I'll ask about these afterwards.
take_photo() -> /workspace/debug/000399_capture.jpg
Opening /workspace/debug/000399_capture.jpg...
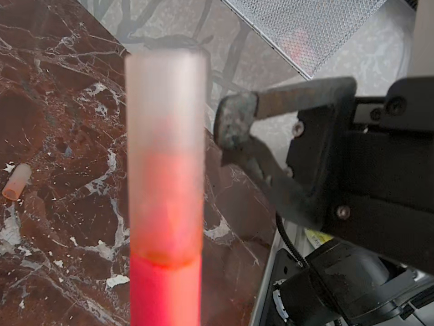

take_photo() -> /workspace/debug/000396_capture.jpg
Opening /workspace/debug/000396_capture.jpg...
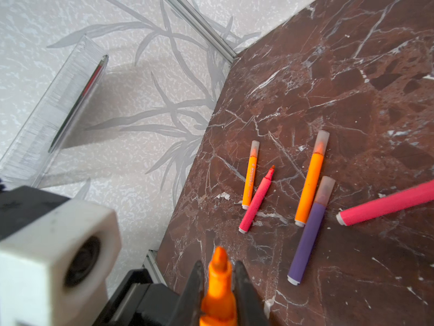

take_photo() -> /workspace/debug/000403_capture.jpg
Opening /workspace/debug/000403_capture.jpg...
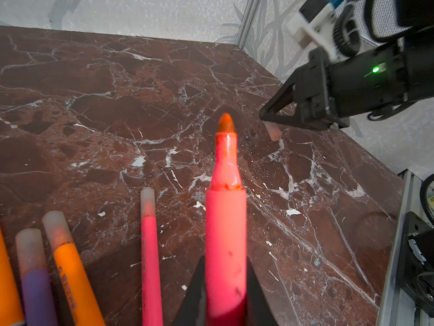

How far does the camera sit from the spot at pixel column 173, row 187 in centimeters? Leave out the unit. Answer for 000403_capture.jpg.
25.2

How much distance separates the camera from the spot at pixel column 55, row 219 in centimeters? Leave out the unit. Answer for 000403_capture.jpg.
18.0

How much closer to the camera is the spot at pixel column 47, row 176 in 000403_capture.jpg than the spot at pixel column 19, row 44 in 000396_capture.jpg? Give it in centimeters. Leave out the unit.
21.1

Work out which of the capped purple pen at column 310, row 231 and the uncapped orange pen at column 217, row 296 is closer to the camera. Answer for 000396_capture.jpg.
uncapped orange pen

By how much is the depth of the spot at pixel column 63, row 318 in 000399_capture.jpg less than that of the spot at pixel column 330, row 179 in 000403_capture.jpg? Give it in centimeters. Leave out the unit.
13.0

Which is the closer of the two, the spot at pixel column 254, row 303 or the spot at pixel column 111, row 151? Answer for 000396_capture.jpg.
spot at pixel column 254, row 303

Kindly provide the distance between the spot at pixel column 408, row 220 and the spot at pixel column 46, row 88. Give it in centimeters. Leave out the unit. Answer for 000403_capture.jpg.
68.1

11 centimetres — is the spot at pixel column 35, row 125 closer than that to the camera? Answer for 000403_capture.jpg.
no

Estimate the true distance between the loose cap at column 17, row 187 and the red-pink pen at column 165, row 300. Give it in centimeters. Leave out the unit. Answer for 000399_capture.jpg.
28.6

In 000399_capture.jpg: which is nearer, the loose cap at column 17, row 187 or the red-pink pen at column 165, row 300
red-pink pen

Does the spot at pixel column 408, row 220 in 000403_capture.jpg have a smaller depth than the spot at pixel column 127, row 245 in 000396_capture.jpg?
yes

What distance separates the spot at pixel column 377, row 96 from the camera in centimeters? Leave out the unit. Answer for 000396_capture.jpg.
24.4

